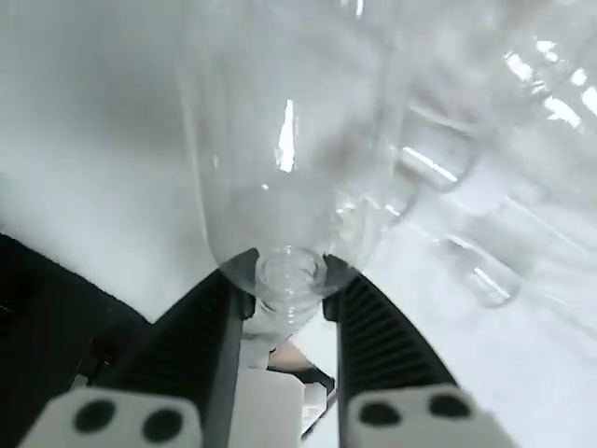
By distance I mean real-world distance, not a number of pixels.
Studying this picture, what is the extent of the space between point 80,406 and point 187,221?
0.121 m

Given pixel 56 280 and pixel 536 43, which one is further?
pixel 56 280

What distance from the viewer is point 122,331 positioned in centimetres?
24.0

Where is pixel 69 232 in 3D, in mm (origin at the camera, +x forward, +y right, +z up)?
(201, -113, -4)

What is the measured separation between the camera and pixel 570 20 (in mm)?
129

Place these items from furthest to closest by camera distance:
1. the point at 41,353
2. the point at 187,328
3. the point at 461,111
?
the point at 41,353 → the point at 461,111 → the point at 187,328

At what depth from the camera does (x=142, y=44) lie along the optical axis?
0.463 ft

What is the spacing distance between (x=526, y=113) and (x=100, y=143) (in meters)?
0.160

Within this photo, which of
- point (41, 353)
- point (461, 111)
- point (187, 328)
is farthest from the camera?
point (41, 353)

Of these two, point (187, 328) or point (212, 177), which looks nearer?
point (187, 328)

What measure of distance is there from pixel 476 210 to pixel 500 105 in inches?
1.78

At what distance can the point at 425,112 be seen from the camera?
153 mm

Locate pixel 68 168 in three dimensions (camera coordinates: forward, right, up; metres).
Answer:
(0.176, -0.099, 0.023)

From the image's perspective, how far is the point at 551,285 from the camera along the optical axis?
199 mm

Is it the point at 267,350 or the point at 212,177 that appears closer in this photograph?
the point at 212,177

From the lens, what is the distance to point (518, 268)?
0.193 metres

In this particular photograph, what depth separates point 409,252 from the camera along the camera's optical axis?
0.629 ft

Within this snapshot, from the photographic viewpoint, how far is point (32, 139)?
0.167 m

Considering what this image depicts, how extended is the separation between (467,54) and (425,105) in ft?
0.068

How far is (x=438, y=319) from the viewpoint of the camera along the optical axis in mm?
217

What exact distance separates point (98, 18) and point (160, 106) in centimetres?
3.3

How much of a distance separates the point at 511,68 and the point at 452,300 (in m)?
0.112

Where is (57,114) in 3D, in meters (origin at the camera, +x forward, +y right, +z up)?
(0.159, -0.094, 0.041)
